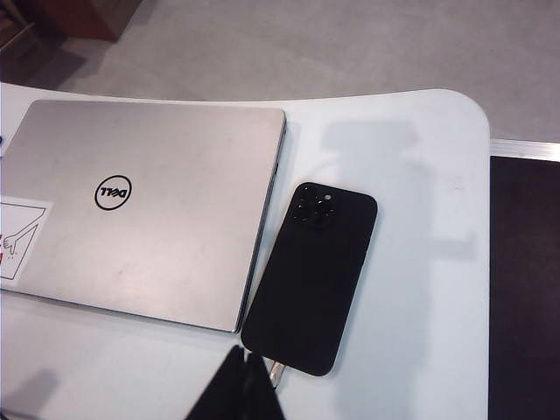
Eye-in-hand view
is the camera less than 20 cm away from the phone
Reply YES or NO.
NO
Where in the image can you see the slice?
not in this picture
